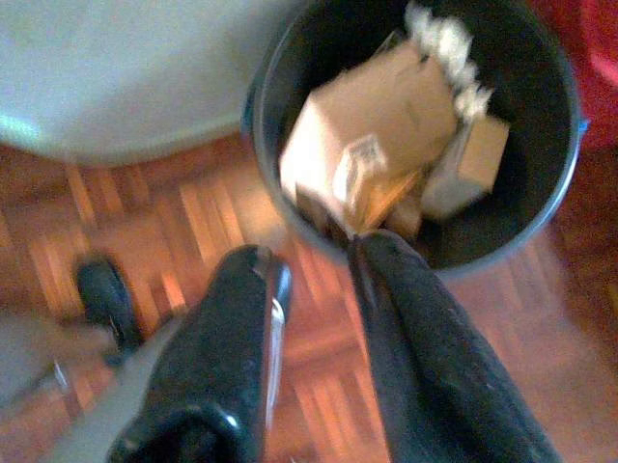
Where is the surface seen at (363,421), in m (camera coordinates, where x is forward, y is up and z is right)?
(0.641, -0.325, 0.093)

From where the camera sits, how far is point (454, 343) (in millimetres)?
58

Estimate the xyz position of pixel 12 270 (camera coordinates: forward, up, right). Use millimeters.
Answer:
(633, -71, -492)

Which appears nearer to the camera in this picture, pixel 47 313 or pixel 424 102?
pixel 424 102

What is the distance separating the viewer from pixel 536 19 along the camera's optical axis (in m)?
0.336

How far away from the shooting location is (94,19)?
28.5 cm

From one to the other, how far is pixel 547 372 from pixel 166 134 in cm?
72.9

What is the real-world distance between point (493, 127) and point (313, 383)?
18.65 inches

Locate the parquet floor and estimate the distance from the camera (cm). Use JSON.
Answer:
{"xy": [126, 242], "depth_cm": 63.6}

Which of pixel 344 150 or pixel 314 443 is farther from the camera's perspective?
pixel 314 443

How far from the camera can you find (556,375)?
2.128 ft

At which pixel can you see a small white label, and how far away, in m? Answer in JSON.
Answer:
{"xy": [359, 155], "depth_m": 0.471}

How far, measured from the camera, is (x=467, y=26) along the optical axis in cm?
38.4

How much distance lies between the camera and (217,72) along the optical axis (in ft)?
1.361

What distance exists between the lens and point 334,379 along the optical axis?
25.11 inches

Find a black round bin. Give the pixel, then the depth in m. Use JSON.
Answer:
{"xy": [555, 184], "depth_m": 0.347}

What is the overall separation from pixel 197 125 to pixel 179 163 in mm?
109

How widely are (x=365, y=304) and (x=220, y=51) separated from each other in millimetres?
360

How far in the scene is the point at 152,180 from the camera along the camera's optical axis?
0.638 m

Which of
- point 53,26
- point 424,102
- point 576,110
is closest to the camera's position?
point 53,26
